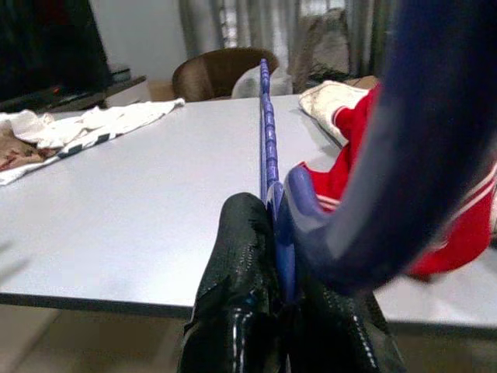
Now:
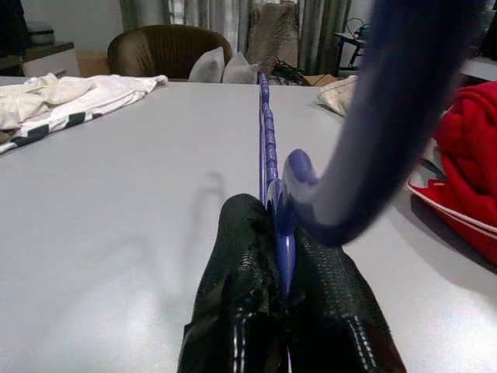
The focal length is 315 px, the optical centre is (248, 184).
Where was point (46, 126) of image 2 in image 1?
[81, 144]
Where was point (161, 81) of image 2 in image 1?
[179, 103]
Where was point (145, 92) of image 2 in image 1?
[162, 114]
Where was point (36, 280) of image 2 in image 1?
[34, 231]
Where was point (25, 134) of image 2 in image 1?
[66, 151]
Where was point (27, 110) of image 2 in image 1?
[72, 135]
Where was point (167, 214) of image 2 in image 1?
[124, 196]
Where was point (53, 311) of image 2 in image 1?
[35, 245]
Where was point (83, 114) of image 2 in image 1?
[108, 134]
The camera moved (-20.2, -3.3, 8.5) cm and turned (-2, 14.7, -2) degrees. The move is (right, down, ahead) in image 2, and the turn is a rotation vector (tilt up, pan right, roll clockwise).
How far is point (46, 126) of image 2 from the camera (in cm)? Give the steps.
Same point in image 1: (81, 144)
Lens distortion: small
Corrected for the turn = (81, 144) rotated by (2, -14.7, 2) degrees = (-41, 115)
Disparity in x = -41 - 46 = -87 px
Pixels from centre = -41 - 248 = -289 px
Depth = (focal length * move right - pixels from centre * move ahead) / disparity = (315 * (-20.2) - (-289) * 8.5) / (-87) = (-6363 - (-2456.5)) / (-87) = -3906.5 / (-87) = 44.9 cm
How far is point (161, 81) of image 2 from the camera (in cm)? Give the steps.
Same point in image 1: (179, 103)
Lens distortion: small
Corrected for the turn = (179, 103) rotated by (2, -14.7, 2) degrees = (89, 79)
Disparity in x = 89 - 161 = -72 px
Pixels from centre = 89 - 248 = -159 px
Depth = (focal length * move right - pixels from centre * move ahead) / disparity = (315 * (-20.2) - (-159) * 8.5) / (-72) = (-6363 - (-1351.5)) / (-72) = -5011.5 / (-72) = 69.6 cm
